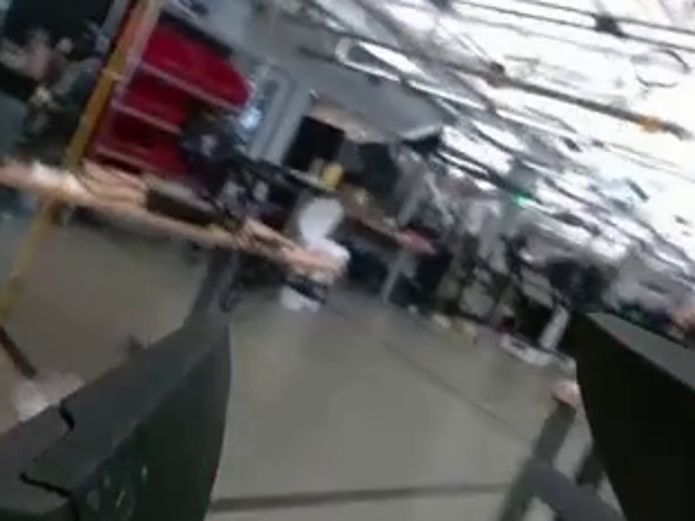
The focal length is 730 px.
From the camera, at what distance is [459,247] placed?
17.276ft

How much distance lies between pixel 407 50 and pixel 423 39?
14.7 centimetres

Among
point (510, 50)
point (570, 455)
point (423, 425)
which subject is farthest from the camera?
point (510, 50)

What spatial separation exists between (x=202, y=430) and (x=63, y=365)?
294.6cm

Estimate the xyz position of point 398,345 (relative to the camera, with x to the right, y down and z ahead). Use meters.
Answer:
(0.380, 0.627, 5.459)

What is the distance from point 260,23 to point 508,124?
6.329 ft

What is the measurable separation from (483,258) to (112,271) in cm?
255.3

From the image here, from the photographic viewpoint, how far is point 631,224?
4.421 meters

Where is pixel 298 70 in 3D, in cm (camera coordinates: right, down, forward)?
(-36.2, -139.6, 522.3)

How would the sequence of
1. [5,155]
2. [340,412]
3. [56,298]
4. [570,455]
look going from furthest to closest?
[340,412] → [56,298] → [570,455] → [5,155]

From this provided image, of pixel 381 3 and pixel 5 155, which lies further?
pixel 381 3

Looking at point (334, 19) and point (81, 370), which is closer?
point (81, 370)

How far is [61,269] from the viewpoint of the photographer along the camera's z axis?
3.802 meters

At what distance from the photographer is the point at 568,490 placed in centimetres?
254.6

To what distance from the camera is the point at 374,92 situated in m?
5.322

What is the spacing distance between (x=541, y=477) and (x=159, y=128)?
11.361 feet

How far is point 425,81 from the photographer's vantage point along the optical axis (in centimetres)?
521.2

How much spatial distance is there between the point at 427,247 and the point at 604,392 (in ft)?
17.275

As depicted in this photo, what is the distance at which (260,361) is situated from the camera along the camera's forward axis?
157.34 inches

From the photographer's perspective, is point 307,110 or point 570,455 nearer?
point 570,455

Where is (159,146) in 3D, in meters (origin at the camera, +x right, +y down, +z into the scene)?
(-1.303, -0.792, 4.938)

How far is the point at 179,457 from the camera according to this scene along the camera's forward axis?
0.084 m

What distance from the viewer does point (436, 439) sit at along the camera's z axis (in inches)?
160.77
